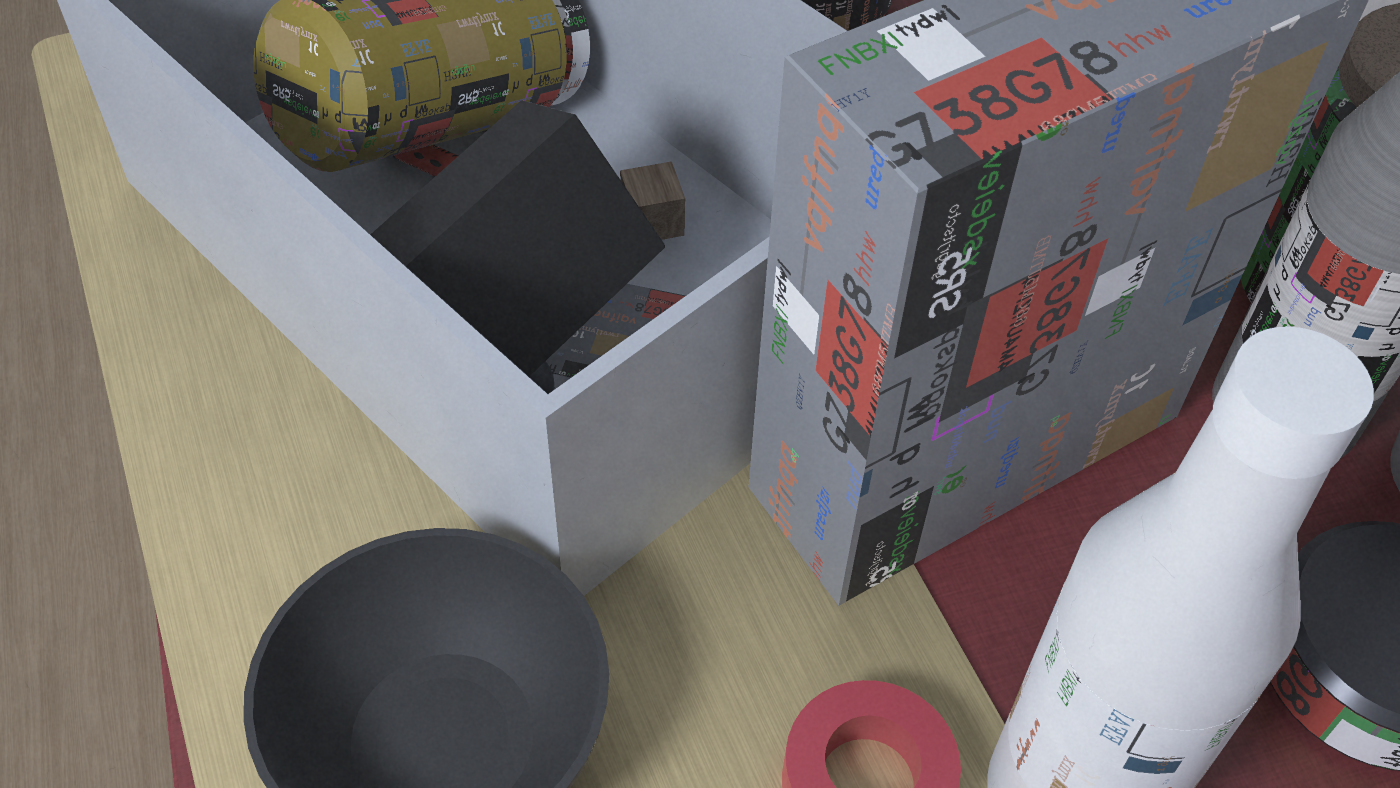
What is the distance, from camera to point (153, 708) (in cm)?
148.4

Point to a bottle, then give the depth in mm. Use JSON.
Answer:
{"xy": [1188, 585], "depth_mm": 375}

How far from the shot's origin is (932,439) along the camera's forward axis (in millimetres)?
500

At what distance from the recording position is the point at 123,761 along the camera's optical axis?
4.759 feet

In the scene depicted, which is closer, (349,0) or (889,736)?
(889,736)

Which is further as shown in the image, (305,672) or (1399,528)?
(1399,528)

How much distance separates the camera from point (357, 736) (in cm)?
52.0

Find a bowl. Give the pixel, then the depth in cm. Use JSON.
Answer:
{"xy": [428, 670], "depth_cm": 53.6}

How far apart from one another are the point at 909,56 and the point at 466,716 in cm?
27.0

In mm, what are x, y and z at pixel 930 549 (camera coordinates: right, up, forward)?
(86, -58, 570)

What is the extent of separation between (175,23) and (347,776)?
1.087 ft

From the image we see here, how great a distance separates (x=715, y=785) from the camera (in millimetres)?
518

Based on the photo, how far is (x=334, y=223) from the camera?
0.507m

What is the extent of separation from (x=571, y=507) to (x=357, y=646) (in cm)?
9.3

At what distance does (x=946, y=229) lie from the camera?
409mm

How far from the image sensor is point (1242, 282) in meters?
0.655

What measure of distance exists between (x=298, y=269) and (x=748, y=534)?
0.642ft

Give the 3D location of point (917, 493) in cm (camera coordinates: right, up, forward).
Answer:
(7.5, -3.4, 52.5)

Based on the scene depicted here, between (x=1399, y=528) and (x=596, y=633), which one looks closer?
(x=596, y=633)
